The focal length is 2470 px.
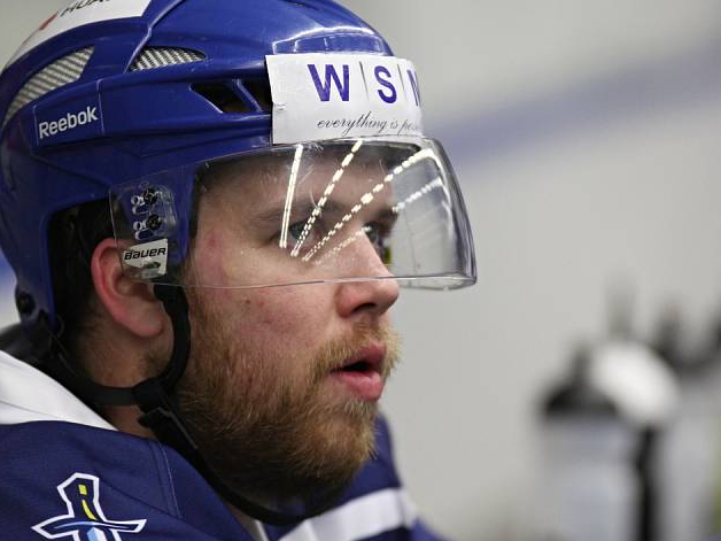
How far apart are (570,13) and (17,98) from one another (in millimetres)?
3747

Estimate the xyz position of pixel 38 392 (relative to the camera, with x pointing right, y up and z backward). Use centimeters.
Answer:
(-26, -10, -202)

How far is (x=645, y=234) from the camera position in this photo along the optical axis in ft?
21.5

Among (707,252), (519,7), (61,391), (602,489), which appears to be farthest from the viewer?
(707,252)

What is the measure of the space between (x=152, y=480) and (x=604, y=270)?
441 centimetres

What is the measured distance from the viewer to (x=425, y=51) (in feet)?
16.3

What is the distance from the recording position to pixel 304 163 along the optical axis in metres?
2.07

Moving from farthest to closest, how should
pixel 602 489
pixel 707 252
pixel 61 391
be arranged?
pixel 707 252 > pixel 602 489 > pixel 61 391

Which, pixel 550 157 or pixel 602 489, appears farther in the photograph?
pixel 550 157

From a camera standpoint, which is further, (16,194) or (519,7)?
(519,7)

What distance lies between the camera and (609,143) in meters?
6.28

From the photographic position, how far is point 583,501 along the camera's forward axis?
13.6 ft

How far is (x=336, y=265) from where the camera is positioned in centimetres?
209

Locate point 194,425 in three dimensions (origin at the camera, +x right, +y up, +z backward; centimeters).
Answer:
(-15, -14, -216)

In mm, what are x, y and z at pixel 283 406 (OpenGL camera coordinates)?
(-66, -116, -2110)

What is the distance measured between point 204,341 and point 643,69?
14.7 feet

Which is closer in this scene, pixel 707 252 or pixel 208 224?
pixel 208 224

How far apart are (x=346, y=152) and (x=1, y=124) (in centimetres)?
34

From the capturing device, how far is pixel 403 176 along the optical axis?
87.1 inches

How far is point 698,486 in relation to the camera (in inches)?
181

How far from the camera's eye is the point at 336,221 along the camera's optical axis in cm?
211

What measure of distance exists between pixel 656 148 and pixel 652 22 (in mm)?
379

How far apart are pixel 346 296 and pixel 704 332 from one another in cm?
481
